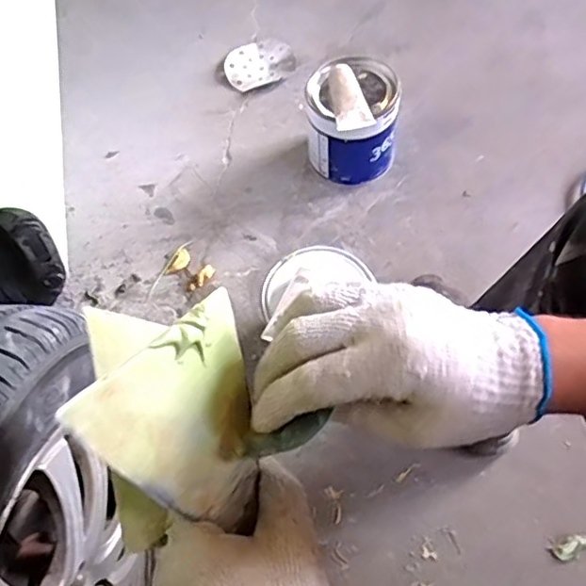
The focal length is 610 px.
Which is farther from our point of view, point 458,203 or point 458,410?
point 458,203

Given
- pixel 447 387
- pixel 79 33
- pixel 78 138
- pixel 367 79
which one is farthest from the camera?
pixel 79 33

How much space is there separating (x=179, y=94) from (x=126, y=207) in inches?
11.56

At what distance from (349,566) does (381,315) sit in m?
0.581

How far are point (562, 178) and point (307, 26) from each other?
61.1 centimetres

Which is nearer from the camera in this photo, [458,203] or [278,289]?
[278,289]

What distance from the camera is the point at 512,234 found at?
3.153ft

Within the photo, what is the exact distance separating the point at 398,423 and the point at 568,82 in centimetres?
100.9

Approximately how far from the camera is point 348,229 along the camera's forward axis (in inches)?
39.42

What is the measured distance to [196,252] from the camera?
1008mm

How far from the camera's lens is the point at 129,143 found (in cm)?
114.2

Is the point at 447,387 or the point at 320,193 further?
the point at 320,193

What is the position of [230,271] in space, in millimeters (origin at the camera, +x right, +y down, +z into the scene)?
(-101, -34, 984)

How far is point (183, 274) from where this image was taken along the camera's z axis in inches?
38.84

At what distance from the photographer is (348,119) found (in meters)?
0.915

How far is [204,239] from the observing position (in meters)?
1.019

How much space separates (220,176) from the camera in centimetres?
108.4

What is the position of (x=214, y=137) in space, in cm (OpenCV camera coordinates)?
(-14.7, -29.2, 114.1)

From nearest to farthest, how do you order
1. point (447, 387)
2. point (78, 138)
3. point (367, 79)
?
point (447, 387), point (367, 79), point (78, 138)

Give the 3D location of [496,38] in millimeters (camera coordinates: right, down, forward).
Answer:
(394, -493, 1177)

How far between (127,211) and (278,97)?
368mm

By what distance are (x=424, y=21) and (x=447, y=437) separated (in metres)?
1.113

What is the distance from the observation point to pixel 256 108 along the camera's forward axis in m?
1.162
